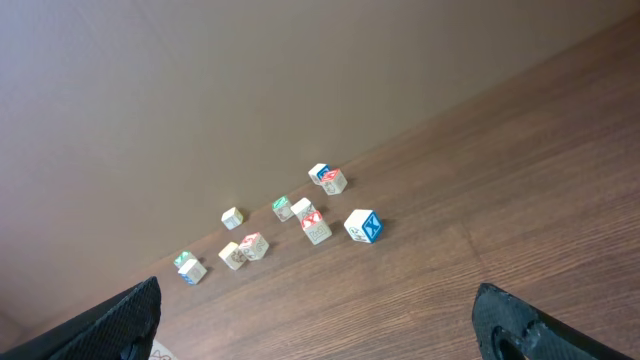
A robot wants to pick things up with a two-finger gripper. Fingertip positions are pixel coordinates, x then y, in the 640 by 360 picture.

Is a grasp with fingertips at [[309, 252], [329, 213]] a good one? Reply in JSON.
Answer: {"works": true}

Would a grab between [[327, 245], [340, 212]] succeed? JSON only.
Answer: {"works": false, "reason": "slips"}

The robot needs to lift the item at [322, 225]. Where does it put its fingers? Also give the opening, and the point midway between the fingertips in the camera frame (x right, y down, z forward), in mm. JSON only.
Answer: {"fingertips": [[304, 242], [334, 222]], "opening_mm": 52, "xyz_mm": [4, 77, 473]}

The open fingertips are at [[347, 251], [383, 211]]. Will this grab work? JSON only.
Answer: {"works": true}

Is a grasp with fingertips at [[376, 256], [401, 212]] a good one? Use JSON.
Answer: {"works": false, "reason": "misses"}

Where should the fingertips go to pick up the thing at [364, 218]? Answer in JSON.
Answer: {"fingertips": [[350, 252], [379, 211]]}

